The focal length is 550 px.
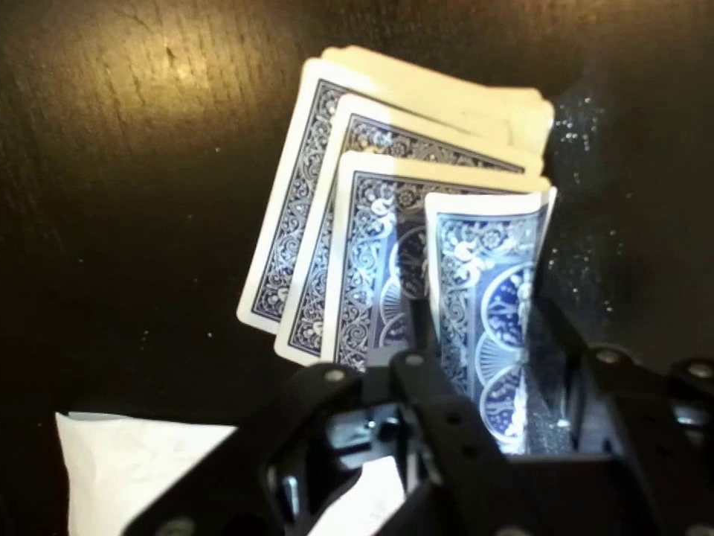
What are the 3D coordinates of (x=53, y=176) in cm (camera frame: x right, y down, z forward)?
(-10.8, -3.2, 20.1)

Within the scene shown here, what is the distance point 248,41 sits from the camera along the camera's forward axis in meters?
0.174

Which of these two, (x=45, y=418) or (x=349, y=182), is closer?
(x=349, y=182)

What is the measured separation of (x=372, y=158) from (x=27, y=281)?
14.3 centimetres

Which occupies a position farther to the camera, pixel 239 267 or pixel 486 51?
pixel 239 267

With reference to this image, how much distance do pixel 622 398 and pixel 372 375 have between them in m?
0.055

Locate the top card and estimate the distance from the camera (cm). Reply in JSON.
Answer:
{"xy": [474, 252], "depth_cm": 16.1}

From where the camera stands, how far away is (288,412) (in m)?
0.107

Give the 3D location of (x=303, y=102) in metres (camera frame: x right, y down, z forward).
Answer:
(-0.017, -0.052, 0.173)

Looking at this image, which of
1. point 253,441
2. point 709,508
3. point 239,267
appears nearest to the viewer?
point 709,508

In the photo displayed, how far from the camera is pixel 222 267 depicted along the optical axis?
196mm

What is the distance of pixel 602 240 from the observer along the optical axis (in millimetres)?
166

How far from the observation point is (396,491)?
0.671ft

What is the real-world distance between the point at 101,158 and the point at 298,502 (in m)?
0.147

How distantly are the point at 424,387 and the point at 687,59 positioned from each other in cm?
12.1

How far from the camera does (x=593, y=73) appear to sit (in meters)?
0.155

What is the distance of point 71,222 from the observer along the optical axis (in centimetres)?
20.4

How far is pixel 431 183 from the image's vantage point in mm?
165
